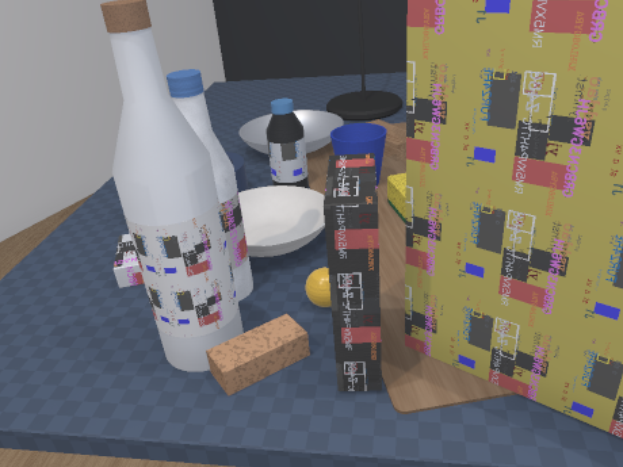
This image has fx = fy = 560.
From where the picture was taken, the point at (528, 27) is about 32 centimeters away.
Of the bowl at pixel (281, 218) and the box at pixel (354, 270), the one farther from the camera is the bowl.
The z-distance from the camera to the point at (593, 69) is 31 centimeters.
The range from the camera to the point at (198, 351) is 48 centimeters.
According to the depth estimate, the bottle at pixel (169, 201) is 41 centimeters from the camera.
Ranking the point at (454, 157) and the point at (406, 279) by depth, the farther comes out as the point at (406, 279).
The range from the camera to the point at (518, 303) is 40 centimeters.
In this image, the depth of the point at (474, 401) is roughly 44 centimeters.
